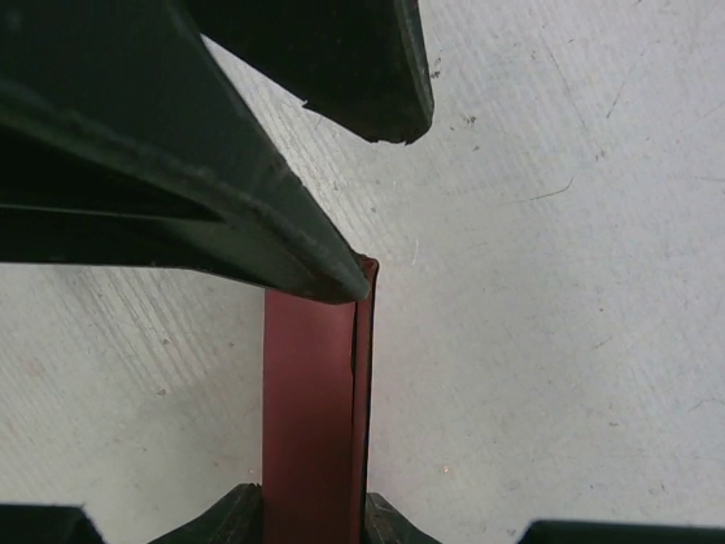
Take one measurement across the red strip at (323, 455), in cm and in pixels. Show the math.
Actual span ≈ 2.7 cm
Endpoints: (264, 454), (366, 456)
Span in the image = √((366 − 264)² + (456 − 454)²) = 102 px
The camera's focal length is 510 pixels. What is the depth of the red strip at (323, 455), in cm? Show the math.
Depth = focal length × actual span / span in the image = 510 × 2.7 / 102 = 13.5 cm
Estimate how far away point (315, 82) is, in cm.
10.1
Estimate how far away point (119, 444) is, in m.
0.205
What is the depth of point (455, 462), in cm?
21.4
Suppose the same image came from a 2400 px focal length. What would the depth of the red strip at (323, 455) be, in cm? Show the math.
Depth = focal length × actual span / span in the image = 2400 × 2.7 / 102 = 63.5 cm
